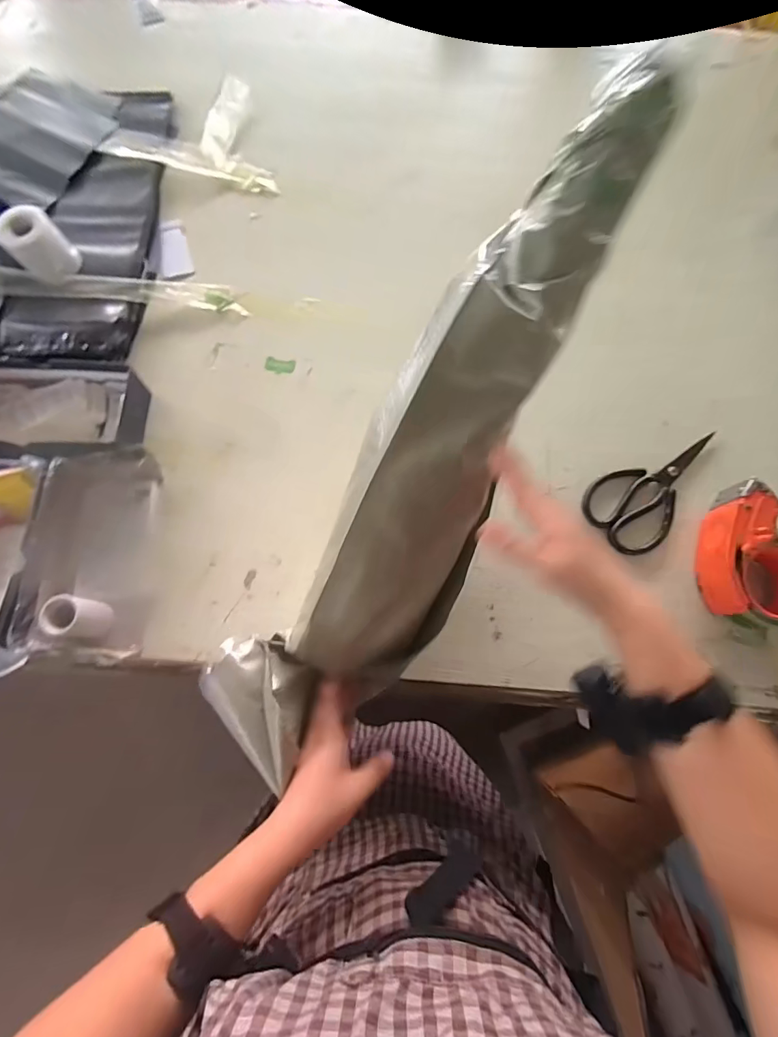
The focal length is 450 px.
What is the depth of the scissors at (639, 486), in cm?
56.8
